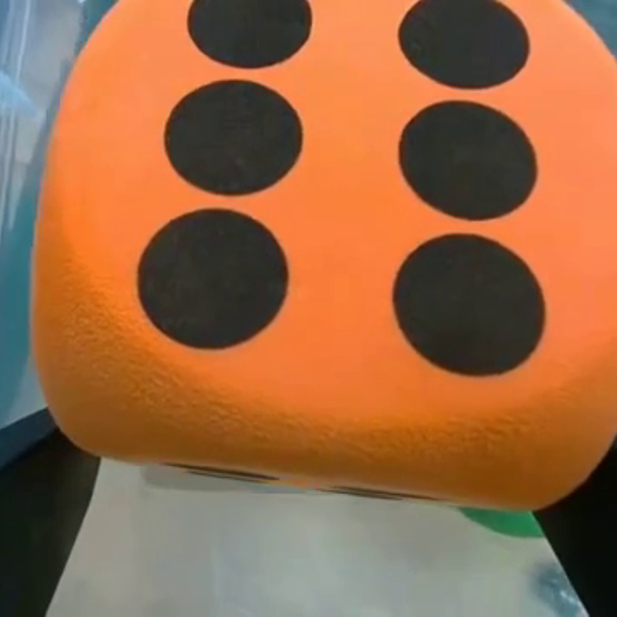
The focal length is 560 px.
* **finger-to-orange die gap (centimeters):** 5
